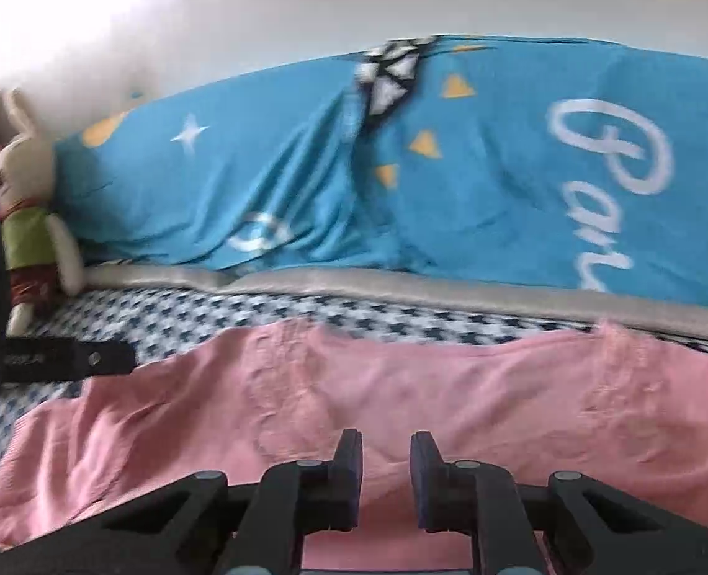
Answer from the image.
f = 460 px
Is the gap between the camera and the plush rabbit at (28, 214) smaller than 1000 millimeters? Answer: yes
For the pink garment at (502, 400) and the houndstooth bed cover at (354, 314), whose distance to the camera is larger? Answer in a sentence. Answer: Of the pink garment at (502, 400) and the houndstooth bed cover at (354, 314), the one with the larger depth is the houndstooth bed cover.
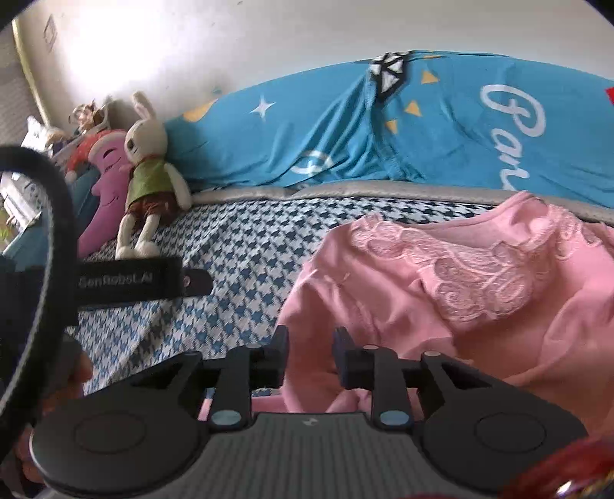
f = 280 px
Is the gap between the camera and the spot at (99, 172) smaller than 330 millimeters? Answer: no
For the spot at (365, 355) and the spot at (228, 317), whose distance to the camera is larger? Answer in a sentence. Answer: Of the spot at (365, 355) and the spot at (228, 317), the one with the larger depth is the spot at (228, 317).
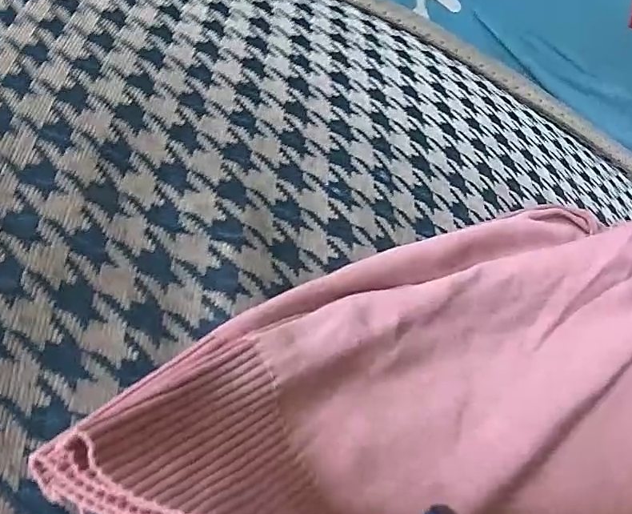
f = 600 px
Is the gap between the camera and the pink garment at (493, 376) smaller than 300 millimeters? Answer: yes
For the spot at (282, 498) and the spot at (453, 354), whose distance to the camera is larger? Answer in a sentence. Answer: Of the spot at (282, 498) and the spot at (453, 354), the one with the larger depth is the spot at (453, 354).
